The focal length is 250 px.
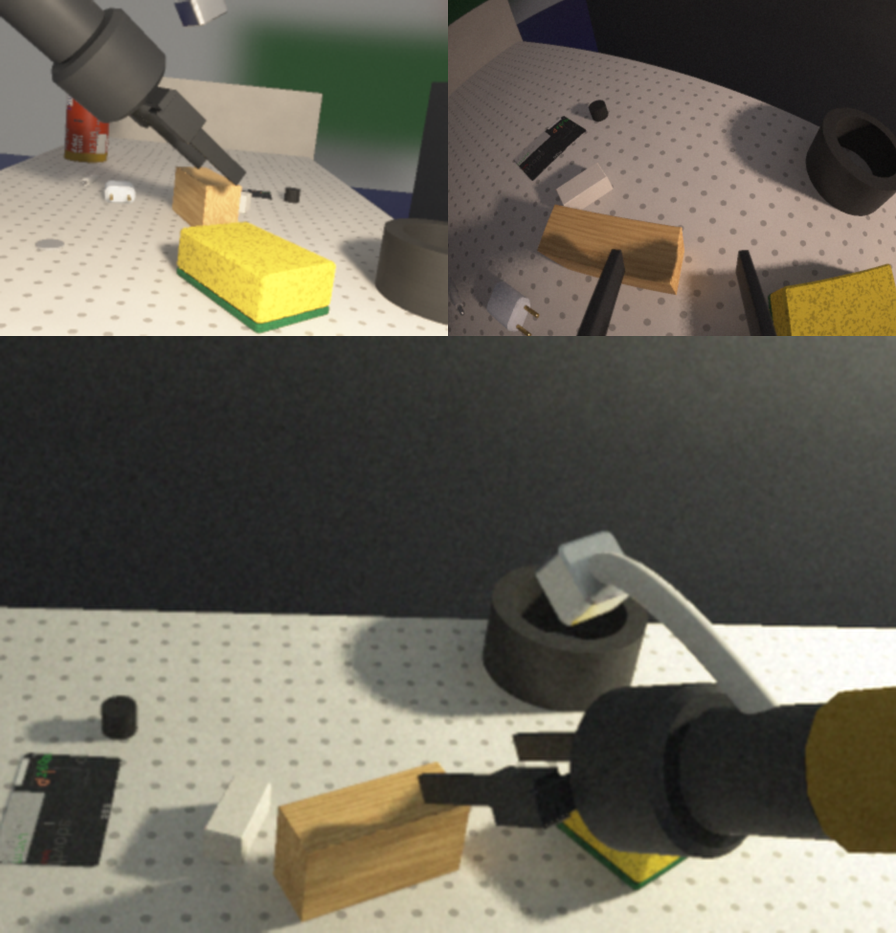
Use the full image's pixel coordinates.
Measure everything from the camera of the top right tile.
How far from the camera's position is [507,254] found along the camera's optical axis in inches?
7.71

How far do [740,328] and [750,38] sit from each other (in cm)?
54.6

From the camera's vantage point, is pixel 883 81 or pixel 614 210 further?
pixel 883 81

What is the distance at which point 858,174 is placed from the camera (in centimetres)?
16.3

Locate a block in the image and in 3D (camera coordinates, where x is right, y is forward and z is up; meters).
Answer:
(608, 232), at (-0.041, 0.151, -0.040)

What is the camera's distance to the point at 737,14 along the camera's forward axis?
0.464 meters

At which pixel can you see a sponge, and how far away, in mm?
(838, 318), 113 mm

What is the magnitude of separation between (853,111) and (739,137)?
12.9 cm

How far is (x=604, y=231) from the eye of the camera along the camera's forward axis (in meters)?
0.152

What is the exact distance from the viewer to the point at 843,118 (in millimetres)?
203

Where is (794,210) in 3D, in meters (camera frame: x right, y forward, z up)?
(0.109, 0.201, -0.038)

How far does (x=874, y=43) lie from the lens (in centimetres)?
31.9

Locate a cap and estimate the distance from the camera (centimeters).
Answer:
(598, 110), 27.5 centimeters

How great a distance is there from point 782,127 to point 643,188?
0.168 metres

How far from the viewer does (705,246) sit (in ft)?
0.625

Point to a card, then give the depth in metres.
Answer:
[549, 146], 0.270 metres

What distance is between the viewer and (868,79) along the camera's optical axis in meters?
0.377

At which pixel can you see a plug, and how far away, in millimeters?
(509, 308), 148 millimeters

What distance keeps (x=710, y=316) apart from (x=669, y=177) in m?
0.127

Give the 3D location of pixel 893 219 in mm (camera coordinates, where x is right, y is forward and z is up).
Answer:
(228, 182, -49)

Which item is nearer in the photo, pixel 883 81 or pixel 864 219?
pixel 864 219
